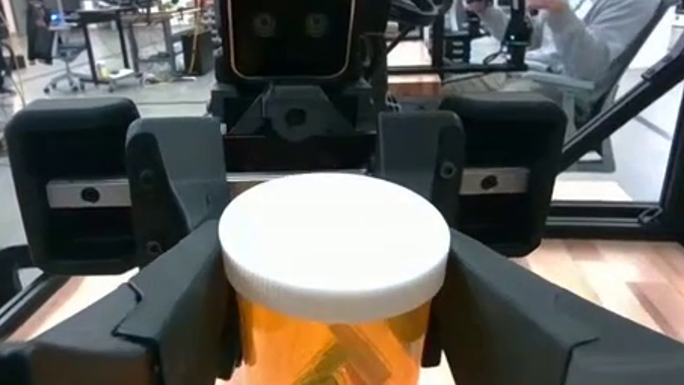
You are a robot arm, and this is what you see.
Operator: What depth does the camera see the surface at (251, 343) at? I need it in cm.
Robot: I'd say 9.2 centimetres.
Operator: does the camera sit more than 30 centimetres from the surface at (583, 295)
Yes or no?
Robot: yes
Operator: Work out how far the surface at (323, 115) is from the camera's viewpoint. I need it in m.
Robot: Roughly 0.177 metres.
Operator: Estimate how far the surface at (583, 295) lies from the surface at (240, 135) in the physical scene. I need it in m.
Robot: Close to 0.487 metres.
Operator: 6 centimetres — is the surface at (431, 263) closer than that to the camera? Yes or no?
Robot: no
